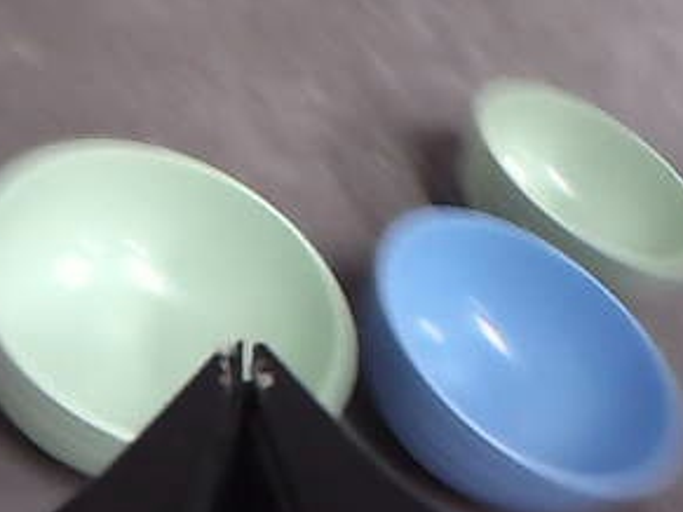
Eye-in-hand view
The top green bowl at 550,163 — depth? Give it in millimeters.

I'd estimate 617 millimeters.

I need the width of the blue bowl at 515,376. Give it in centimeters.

About 13.1 centimeters, judging by the image.

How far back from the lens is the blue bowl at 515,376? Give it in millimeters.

Around 475 millimeters.

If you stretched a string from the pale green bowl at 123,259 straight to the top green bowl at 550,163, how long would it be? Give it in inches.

Just about 11.9 inches.

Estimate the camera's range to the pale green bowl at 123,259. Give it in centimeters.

41.7 centimeters or so.

